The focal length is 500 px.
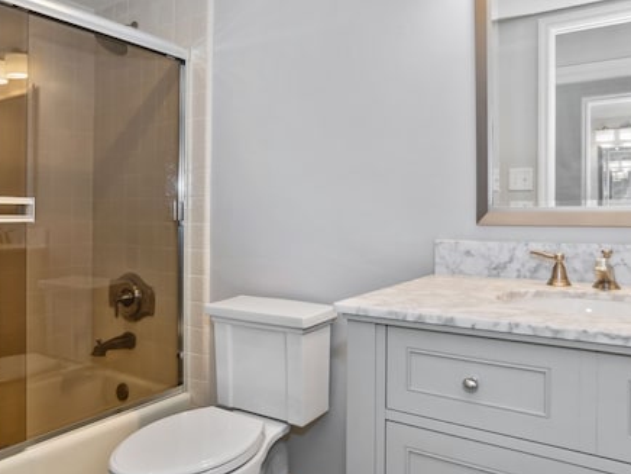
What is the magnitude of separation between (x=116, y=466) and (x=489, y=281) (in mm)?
1163

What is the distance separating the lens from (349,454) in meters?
1.19

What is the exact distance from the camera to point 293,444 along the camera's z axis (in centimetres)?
200

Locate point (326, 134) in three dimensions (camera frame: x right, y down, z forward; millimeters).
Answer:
(40, -388, 1868)

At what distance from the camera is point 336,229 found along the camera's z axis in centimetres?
186

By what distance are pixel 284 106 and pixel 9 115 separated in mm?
983

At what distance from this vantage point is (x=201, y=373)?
7.38 feet

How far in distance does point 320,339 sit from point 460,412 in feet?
2.49

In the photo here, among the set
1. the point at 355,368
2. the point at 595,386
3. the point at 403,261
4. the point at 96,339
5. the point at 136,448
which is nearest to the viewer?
the point at 595,386

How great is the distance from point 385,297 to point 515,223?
1.87 ft

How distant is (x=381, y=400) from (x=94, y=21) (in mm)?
1714

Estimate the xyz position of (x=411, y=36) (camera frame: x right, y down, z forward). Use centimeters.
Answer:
(33, -68, 168)

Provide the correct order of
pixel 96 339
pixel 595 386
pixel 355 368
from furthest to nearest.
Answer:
pixel 96 339, pixel 355 368, pixel 595 386

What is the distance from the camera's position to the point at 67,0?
253 centimetres

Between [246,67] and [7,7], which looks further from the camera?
[246,67]

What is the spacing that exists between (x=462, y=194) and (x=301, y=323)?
0.67 metres

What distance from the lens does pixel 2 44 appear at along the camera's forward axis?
5.33 feet

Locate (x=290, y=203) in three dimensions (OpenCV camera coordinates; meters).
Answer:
(-0.10, -0.13, 1.98)

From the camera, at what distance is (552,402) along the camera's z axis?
0.96 metres

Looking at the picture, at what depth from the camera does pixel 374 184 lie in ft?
5.81

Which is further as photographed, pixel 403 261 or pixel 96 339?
pixel 96 339

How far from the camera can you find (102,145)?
2047 mm

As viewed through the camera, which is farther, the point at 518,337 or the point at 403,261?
the point at 403,261
